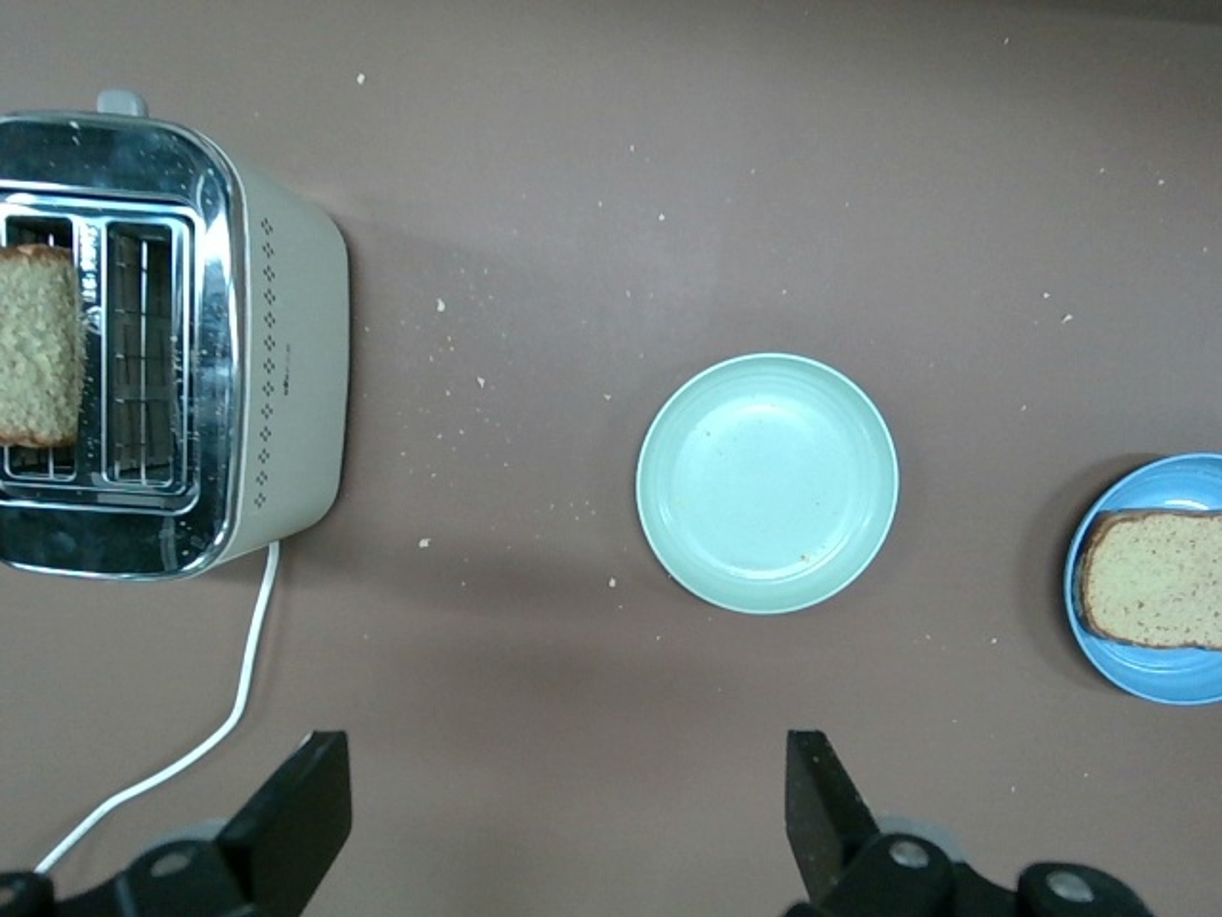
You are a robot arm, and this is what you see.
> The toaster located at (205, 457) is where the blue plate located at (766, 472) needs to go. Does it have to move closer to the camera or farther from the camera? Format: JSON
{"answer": "closer"}
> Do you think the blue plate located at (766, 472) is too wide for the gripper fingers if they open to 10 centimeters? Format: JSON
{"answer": true}
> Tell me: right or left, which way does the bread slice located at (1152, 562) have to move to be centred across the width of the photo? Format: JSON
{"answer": "left"}
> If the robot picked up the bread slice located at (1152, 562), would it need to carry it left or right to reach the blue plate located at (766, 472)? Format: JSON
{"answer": "left"}
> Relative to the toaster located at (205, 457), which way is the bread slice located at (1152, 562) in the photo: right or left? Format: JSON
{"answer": "right"}
